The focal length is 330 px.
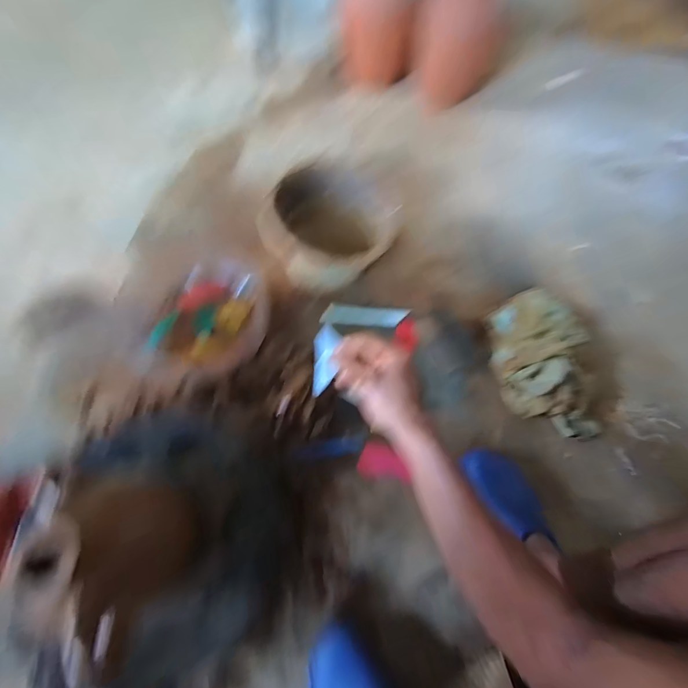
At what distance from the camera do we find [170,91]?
36.37 inches

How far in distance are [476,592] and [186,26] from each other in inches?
52.97

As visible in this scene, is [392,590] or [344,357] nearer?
[344,357]

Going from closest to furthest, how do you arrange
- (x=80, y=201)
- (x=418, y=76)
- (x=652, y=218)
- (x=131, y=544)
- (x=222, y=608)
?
1. (x=131, y=544)
2. (x=222, y=608)
3. (x=80, y=201)
4. (x=652, y=218)
5. (x=418, y=76)

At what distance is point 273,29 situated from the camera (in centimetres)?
95.8

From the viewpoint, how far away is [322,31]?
3.202 ft

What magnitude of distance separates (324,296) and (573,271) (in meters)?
0.862

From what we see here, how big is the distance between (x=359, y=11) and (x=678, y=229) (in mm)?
993

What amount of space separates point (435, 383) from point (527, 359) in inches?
7.51

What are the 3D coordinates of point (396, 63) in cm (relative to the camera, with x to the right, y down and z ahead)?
(15.4, -81.2, 96.5)

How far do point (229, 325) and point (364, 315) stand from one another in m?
0.278

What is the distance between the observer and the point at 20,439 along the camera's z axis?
0.606m

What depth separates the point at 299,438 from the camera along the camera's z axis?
24.10 inches

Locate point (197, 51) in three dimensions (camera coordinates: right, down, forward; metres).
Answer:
(-0.405, -0.810, 0.921)

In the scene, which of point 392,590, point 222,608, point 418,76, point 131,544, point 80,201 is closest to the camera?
point 131,544

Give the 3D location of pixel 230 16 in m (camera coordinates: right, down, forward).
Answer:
(-0.309, -0.895, 0.909)

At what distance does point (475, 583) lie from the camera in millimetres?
340

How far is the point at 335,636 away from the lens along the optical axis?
49.1 centimetres

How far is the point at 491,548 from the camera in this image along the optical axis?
327 mm

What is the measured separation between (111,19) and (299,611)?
4.307 feet

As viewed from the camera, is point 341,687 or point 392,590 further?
point 392,590

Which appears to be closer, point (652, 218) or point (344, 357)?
point (344, 357)

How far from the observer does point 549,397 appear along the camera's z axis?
0.639 m
